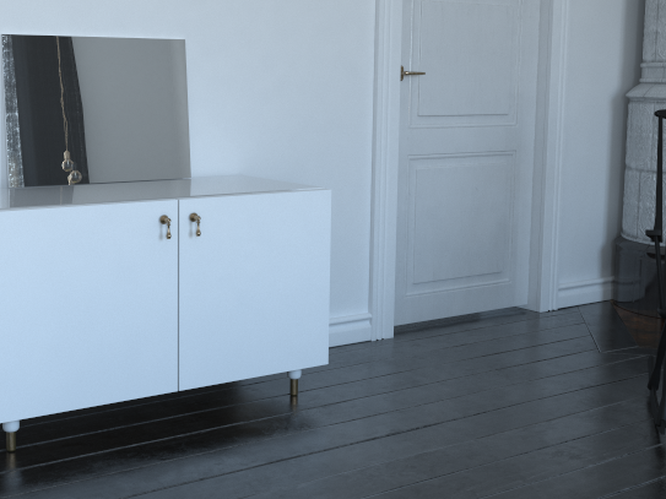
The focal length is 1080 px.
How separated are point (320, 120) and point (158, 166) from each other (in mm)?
781

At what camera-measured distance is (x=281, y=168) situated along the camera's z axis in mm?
4225

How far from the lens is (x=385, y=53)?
14.5ft

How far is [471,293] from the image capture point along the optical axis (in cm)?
506

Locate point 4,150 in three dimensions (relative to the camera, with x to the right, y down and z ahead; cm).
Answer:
(-109, -33, 351)

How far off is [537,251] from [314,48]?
1.64 metres

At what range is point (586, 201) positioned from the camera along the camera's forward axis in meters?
5.39

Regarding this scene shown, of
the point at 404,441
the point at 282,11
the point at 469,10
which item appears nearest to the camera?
the point at 404,441

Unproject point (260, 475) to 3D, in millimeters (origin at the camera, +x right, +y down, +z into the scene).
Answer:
(-205, 634, 3059)

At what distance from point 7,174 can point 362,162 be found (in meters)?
1.55

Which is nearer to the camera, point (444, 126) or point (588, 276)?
point (444, 126)

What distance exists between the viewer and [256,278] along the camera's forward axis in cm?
354

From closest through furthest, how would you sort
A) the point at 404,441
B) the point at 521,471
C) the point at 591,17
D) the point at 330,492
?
the point at 330,492
the point at 521,471
the point at 404,441
the point at 591,17

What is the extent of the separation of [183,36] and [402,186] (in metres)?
1.29

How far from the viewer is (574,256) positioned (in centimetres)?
539

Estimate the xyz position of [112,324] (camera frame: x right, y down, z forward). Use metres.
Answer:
(-0.67, 0.23, 3.23)

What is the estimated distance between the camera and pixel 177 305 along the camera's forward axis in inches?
132

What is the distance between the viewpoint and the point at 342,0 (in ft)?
14.1

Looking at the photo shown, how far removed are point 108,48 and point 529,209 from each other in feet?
7.72

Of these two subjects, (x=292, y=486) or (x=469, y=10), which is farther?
(x=469, y=10)

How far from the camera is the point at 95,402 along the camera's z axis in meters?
3.23

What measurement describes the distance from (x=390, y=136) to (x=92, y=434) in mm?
1856
